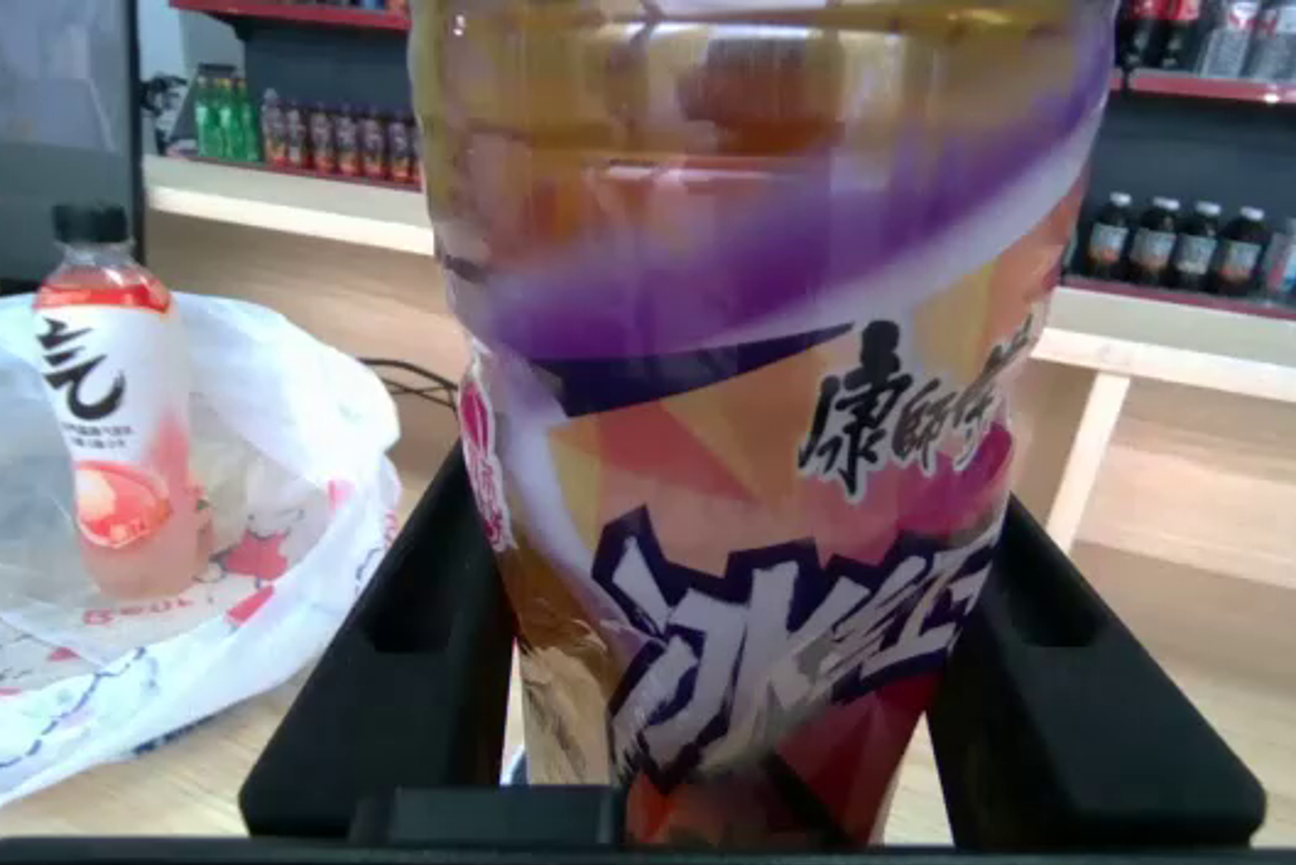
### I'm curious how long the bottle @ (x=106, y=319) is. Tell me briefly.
Maybe 20.7 cm.

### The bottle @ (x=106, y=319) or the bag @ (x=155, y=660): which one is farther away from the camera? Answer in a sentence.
My answer is the bottle.

